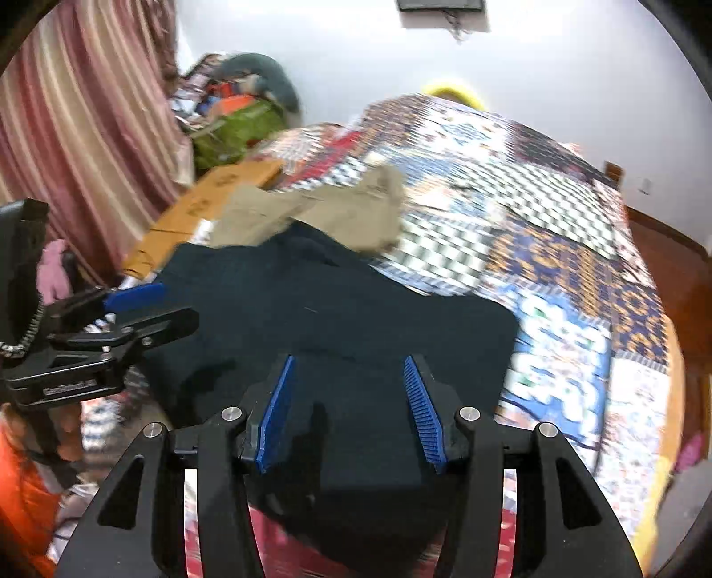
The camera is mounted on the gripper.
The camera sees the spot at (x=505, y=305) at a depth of 23.5 cm.
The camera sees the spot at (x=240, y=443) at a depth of 6.6 cm.
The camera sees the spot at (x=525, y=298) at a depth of 23.5 cm.
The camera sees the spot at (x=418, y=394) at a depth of 9.4 cm.
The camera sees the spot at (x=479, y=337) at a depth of 18.2 cm.
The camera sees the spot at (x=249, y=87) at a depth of 117.9 cm.
